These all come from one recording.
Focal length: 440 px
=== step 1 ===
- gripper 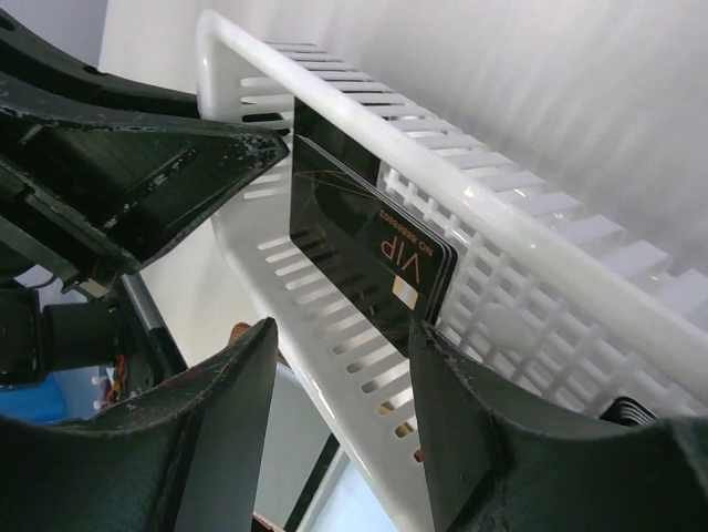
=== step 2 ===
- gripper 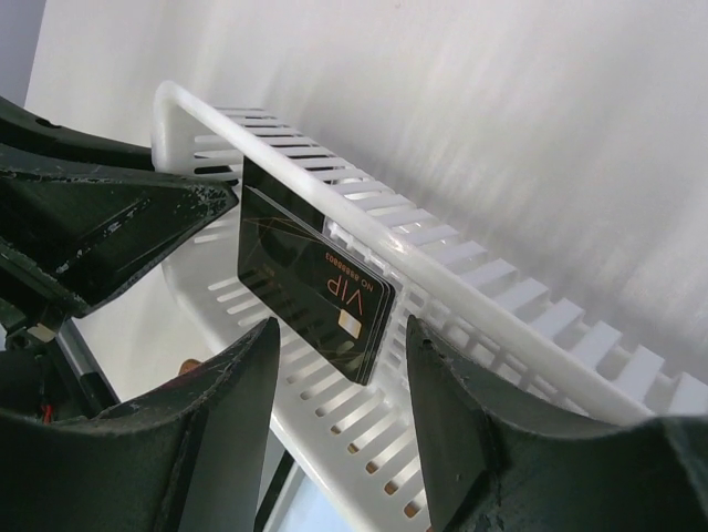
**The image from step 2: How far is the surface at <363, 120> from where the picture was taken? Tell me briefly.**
It's about 20 centimetres away.

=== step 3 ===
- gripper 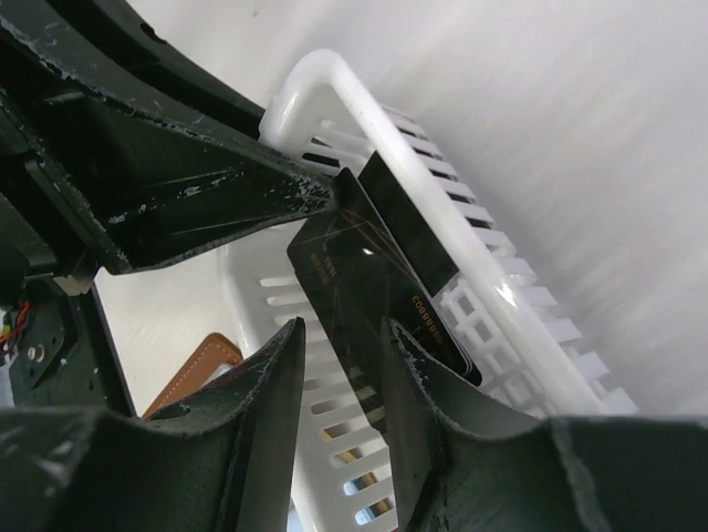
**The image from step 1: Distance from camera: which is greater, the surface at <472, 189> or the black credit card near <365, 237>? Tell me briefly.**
The black credit card near <365, 237> is further away.

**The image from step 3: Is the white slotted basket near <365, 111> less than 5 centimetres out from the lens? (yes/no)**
no

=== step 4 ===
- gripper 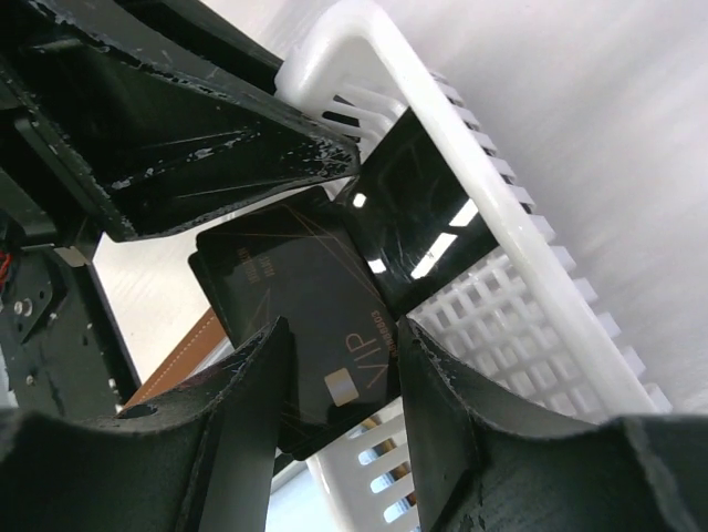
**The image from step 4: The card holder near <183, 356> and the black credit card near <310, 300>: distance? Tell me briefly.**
Somewhere around 7 centimetres.

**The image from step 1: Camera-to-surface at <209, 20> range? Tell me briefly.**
Close to 14 centimetres.

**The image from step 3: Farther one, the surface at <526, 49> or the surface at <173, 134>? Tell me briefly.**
The surface at <526, 49> is farther.

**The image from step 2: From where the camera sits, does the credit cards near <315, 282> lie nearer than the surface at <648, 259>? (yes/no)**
no

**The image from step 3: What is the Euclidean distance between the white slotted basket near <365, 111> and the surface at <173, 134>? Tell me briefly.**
My estimate is 6 centimetres.

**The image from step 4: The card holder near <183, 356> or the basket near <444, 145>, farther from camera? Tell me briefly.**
That's the card holder.

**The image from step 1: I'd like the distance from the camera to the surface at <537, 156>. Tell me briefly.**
Maybe 14 centimetres.

